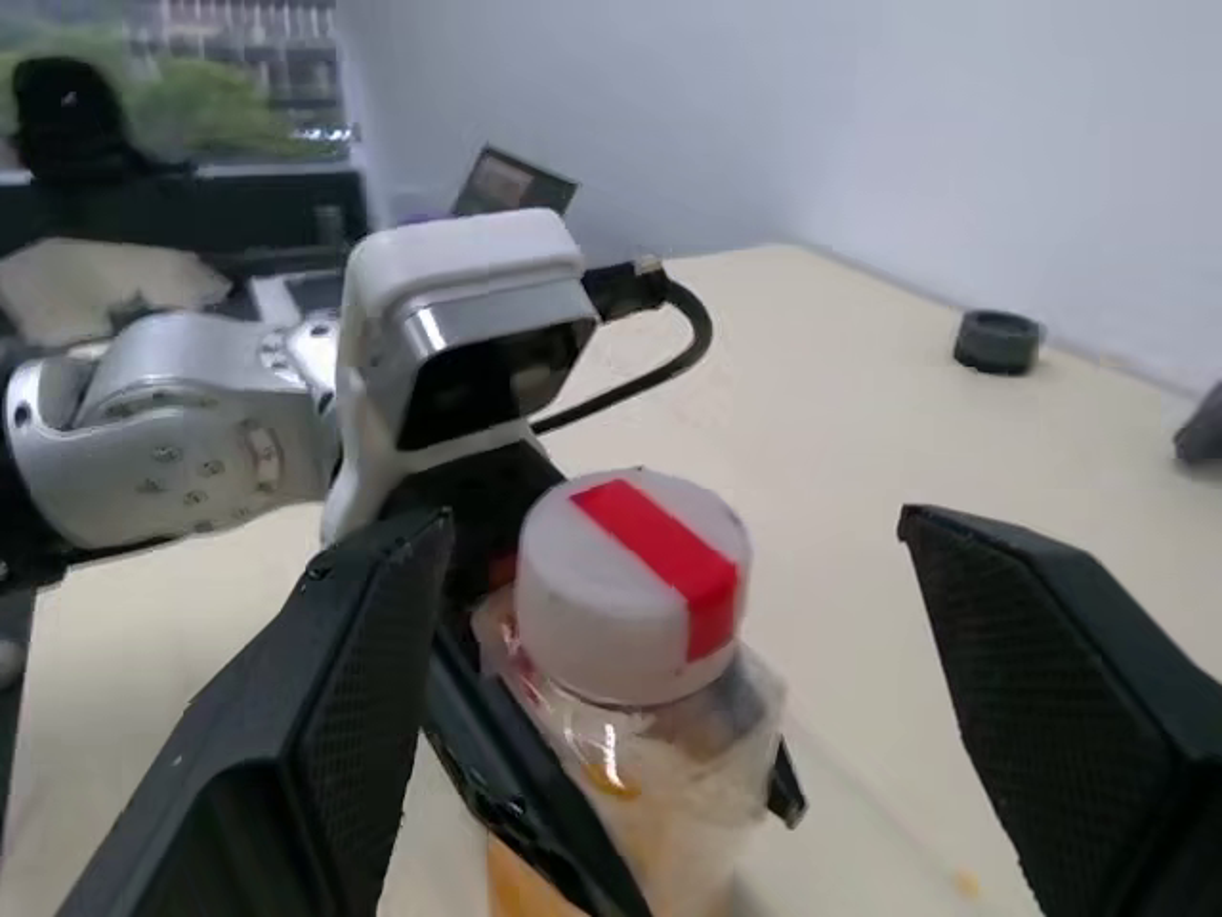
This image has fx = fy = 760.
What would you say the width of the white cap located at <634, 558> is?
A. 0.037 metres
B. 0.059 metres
A. 0.037 metres
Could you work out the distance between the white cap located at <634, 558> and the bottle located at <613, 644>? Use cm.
1.4 centimetres
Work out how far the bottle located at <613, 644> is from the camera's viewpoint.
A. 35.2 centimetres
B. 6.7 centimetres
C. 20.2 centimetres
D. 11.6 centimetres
D. 11.6 centimetres
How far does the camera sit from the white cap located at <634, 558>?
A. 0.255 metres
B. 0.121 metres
B. 0.121 metres
